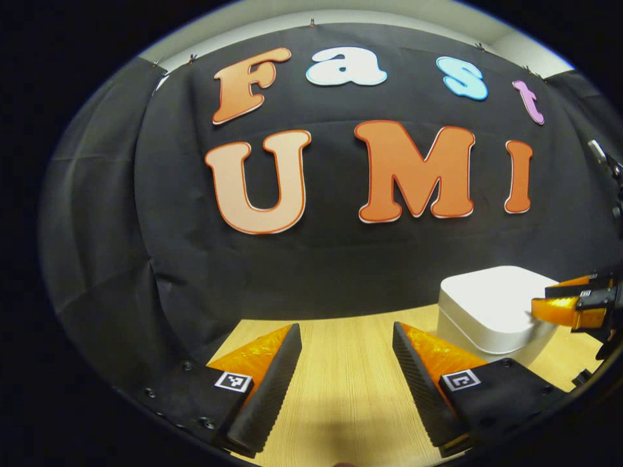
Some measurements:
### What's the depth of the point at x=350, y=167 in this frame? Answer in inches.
about 21.2 in

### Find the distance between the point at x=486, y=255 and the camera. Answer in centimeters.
about 57.3 cm

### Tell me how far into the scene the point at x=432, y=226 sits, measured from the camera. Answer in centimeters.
about 57.4 cm

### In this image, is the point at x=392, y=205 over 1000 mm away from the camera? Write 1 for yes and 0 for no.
0

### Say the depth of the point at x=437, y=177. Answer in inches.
about 20.2 in

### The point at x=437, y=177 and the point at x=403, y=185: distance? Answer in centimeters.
about 11.5 cm

